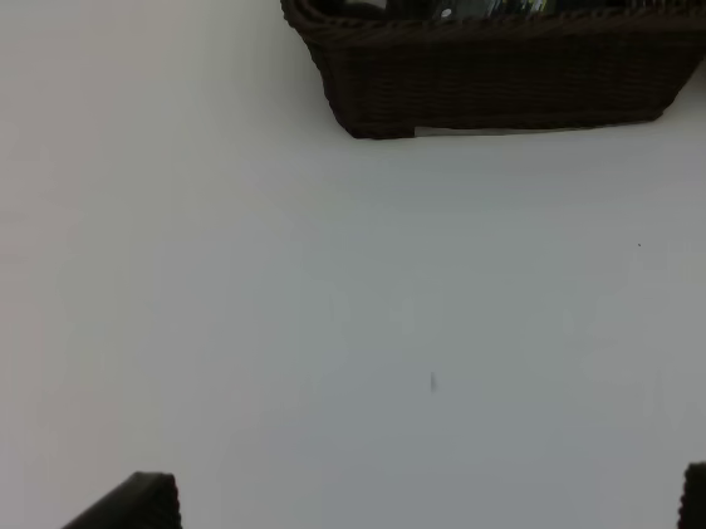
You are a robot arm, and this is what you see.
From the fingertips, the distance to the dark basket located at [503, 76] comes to 16.5 inches.
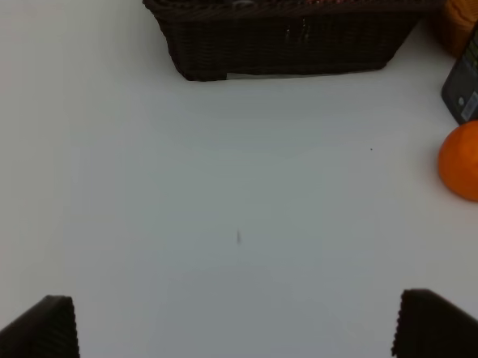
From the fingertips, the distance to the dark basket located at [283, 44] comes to 16.7 inches.
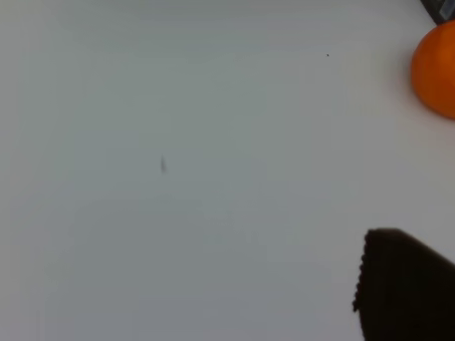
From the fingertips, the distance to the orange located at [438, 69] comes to 15.2 inches.
